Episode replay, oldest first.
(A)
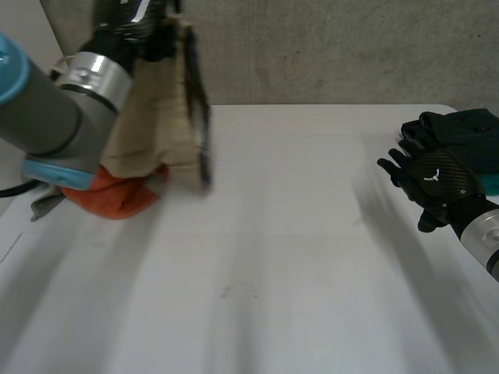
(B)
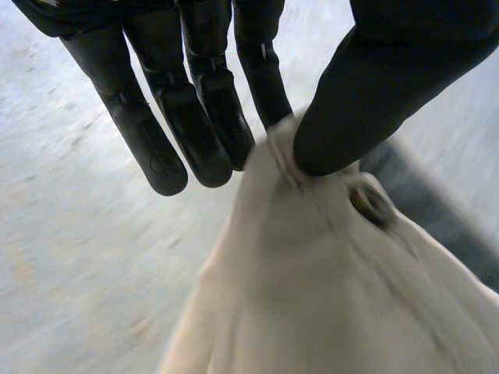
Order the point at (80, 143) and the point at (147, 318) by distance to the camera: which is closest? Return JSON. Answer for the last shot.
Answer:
{"result": "point at (147, 318)"}
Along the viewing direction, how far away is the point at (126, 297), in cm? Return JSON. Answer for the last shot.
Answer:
{"result_cm": 49.1}
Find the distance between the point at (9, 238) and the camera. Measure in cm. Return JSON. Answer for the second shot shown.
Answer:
{"result_cm": 50.1}
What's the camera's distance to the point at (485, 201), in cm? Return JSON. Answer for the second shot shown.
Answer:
{"result_cm": 68.5}
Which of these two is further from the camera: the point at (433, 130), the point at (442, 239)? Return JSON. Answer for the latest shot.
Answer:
{"result": "point at (433, 130)"}
